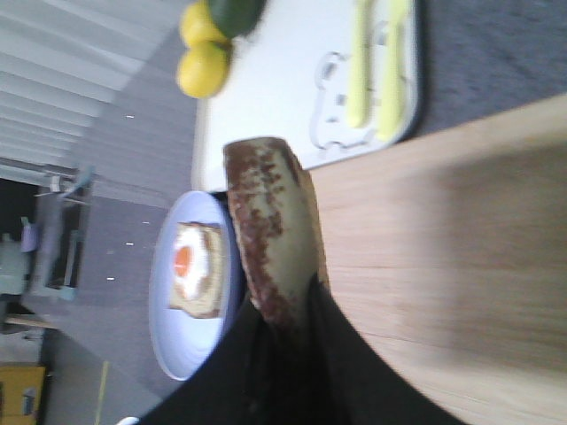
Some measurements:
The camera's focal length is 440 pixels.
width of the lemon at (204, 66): 2.6 inches
